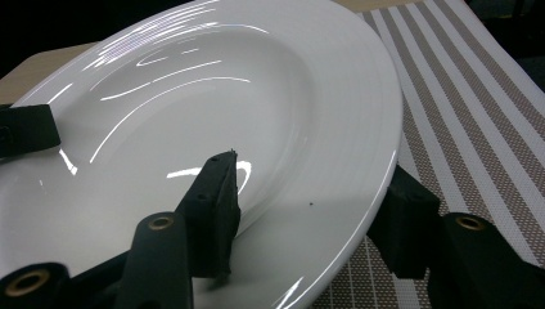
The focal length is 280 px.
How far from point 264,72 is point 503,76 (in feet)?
0.80

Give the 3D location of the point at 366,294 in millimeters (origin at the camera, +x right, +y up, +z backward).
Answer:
(57, -84, -167)

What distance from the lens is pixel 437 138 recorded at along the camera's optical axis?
0.23 meters

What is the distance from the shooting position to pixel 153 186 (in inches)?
5.57

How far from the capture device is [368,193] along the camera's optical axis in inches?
2.81

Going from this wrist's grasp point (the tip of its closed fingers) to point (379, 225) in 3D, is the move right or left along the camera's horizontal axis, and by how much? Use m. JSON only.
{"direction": "right", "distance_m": 0.022}

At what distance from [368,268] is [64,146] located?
0.20 metres

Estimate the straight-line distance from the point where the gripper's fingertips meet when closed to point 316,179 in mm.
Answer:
32

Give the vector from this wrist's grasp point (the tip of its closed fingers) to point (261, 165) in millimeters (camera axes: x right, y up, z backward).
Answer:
(-13, 2, -5)

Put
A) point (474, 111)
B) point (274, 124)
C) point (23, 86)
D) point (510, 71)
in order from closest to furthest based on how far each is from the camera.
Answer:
point (274, 124) → point (474, 111) → point (510, 71) → point (23, 86)

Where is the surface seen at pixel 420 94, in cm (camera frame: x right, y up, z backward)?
(14.2, 5.7, -26.6)

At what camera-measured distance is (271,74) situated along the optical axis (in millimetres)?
145

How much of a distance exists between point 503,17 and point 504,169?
4.508 feet

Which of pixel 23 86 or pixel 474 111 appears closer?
pixel 474 111

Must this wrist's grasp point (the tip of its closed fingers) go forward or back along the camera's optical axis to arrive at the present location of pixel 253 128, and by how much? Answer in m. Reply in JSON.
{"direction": "forward", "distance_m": 0.028}

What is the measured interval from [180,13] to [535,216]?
0.873 feet

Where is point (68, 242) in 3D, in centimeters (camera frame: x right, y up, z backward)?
(-8.7, -3.8, -11.9)

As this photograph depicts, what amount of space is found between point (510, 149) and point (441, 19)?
0.21 metres

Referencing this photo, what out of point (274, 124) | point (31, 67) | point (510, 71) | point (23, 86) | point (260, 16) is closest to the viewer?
point (274, 124)

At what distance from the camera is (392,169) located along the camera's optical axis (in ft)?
0.24

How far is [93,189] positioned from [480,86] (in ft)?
1.04

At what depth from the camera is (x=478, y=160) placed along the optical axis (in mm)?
208

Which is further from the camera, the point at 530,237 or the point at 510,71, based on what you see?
the point at 510,71

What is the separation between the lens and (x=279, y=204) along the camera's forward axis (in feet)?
0.26

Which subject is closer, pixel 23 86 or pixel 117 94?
pixel 117 94

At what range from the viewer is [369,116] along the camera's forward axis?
0.276 feet

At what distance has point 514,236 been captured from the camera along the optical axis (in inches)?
6.70
